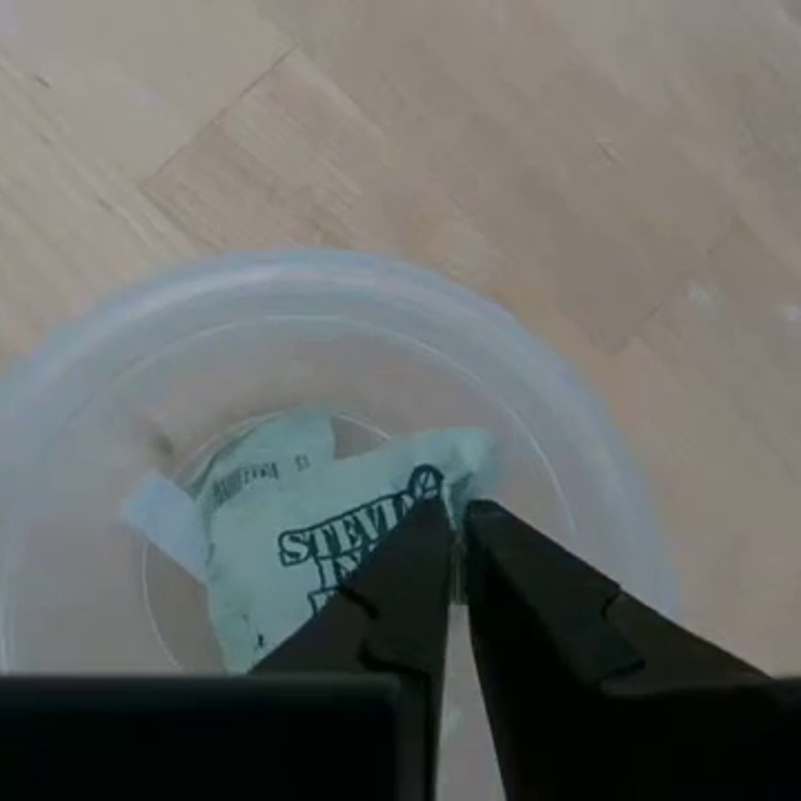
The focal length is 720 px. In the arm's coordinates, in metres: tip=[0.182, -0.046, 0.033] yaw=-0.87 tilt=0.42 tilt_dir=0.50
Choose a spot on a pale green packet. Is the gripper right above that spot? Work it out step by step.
Pale green packet: at (297, 532)
Spot straight below the gripper: (410, 499)
Gap right in the image ≈ -0.024 m
Gap up in the image ≈ -0.003 m
Image right, in the arm's axes = (cos(yaw), sin(yaw)) = (cos(-0.87), sin(-0.87)) = (0.645, -0.764)
Image up, in the arm's axes = (-sin(yaw), cos(yaw)) = (0.764, 0.645)
Move = gap right × image right + gap up × image up = -0.024 × (0.645, -0.764) + (-0.003) × (0.764, 0.645) = (-0.018, 0.016) m
Target = tip + move = (0.182, -0.046) + (-0.018, 0.016) = (0.164, -0.030) m
Distance to move = √((-0.018)² + 0.016²) = 0.024 m
Lined up (within 0.02 m)? 0.024 ≥ 0.02, so no
